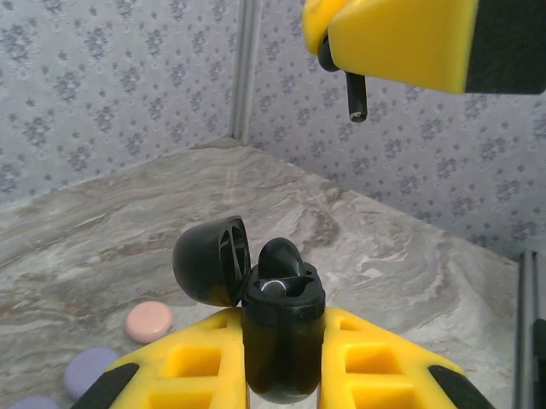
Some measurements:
Prompt: Do you think the charging case seen at (281,328) or point (247,95) is closer to the camera?
Response: The charging case seen at (281,328)

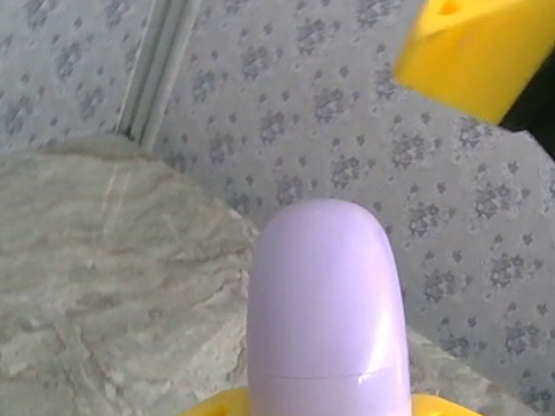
Prompt: Do you think point (248,253) or the case seen at (329,374) is closer to the camera?
Response: The case seen at (329,374)

